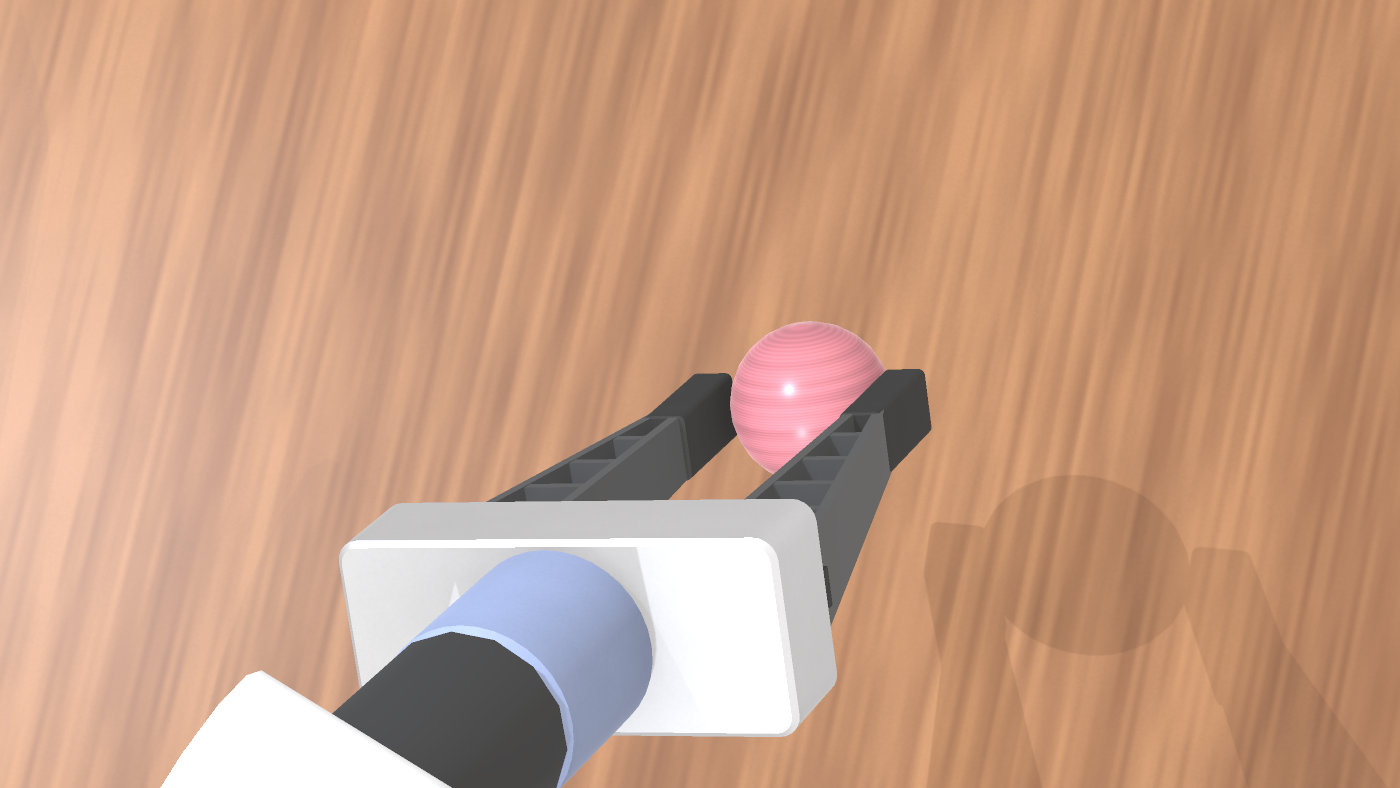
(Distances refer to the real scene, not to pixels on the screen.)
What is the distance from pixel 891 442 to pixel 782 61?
0.635 ft

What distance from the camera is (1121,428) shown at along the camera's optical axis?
1181 millimetres

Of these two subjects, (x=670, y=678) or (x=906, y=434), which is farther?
(x=906, y=434)

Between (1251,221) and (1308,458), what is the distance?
0.063 meters

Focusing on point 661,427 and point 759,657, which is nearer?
point 759,657

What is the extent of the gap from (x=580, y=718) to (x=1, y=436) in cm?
33.6

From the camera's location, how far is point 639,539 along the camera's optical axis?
922mm

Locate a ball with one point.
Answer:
(797, 388)

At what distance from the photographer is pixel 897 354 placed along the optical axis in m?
1.185

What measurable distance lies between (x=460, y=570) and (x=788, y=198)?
0.279 m

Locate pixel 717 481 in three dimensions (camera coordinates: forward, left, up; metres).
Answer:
(1.180, -0.004, -0.022)

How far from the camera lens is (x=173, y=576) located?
1.177 m

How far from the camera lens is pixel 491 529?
0.940m

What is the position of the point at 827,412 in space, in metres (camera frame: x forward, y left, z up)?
(1.050, -0.029, -0.004)

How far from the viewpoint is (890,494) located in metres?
1.179

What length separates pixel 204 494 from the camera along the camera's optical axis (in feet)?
3.873

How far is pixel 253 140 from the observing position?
1.197 meters

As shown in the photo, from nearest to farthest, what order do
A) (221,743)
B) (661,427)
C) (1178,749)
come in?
1. (221,743)
2. (661,427)
3. (1178,749)
